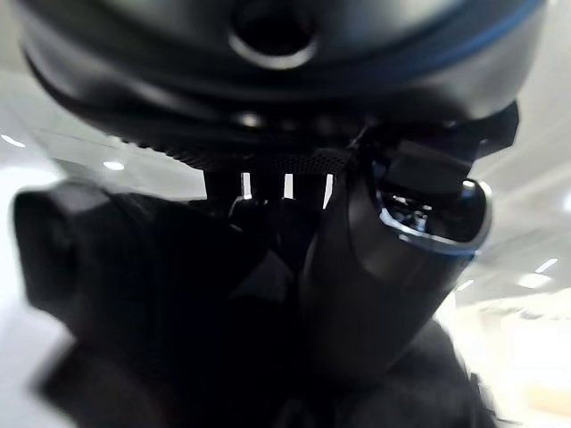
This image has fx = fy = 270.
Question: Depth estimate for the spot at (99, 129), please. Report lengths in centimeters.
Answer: Approximately 7.3 centimeters.

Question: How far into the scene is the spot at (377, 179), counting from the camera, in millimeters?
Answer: Roughly 79 millimeters from the viewpoint.

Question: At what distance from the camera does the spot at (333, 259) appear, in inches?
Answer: The depth is 3.3 inches.

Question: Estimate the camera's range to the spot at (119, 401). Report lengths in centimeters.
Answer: 8.8 centimeters from the camera.

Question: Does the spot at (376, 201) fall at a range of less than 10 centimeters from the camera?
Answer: yes

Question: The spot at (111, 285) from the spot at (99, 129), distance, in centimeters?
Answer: Just about 5.4 centimeters.

